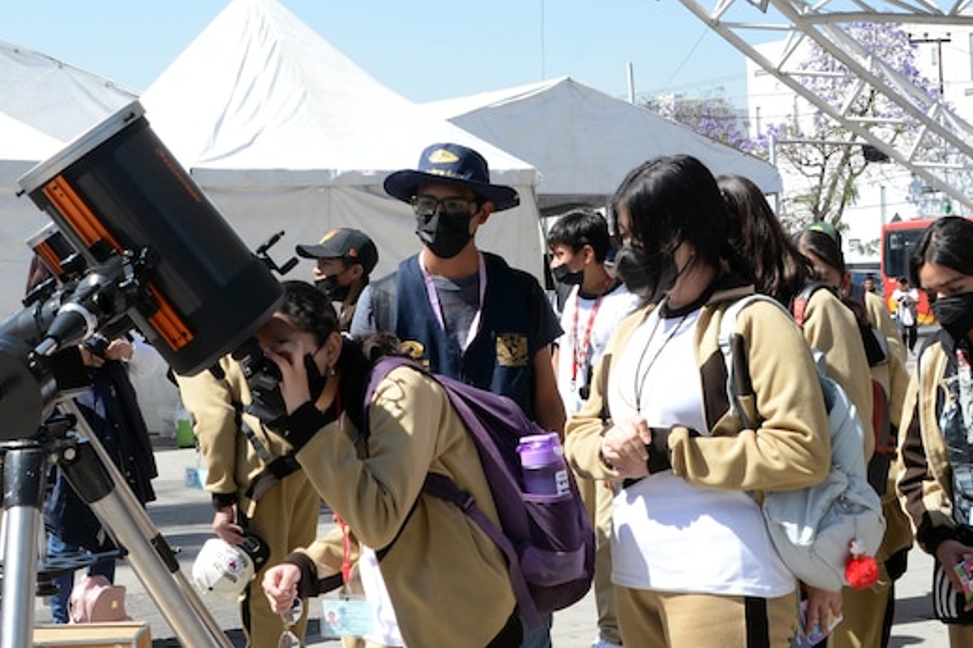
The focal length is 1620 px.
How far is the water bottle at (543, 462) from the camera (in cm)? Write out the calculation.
Endpoints: (538, 434), (550, 498)
True size ≈ 15.4 cm
Size in the image = √((550 − 538)² + (498 − 434)²) = 65 px
Depth = focal length × true size / size in the image = 1620 × 15.4 / 65 = 383.8 cm
